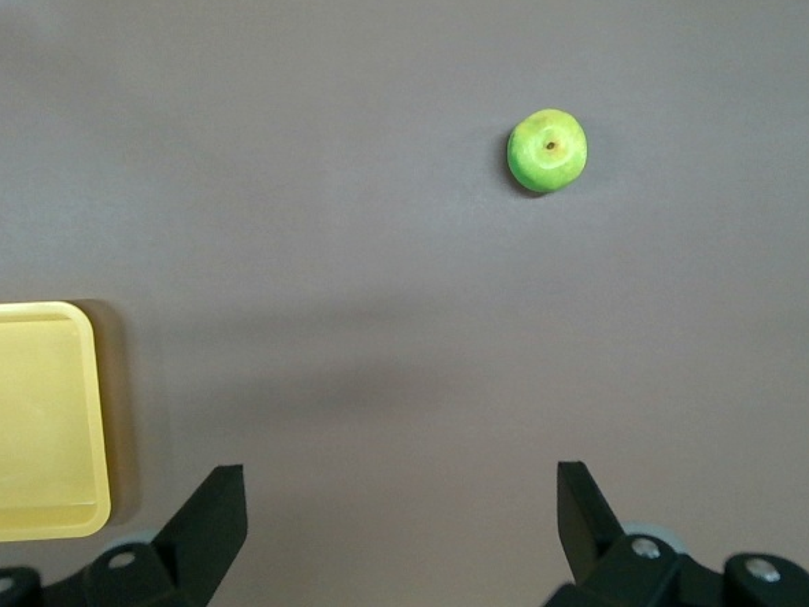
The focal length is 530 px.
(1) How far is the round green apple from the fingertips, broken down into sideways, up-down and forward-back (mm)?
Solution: right by 123 millimetres, then up by 147 millimetres, then forward by 374 millimetres
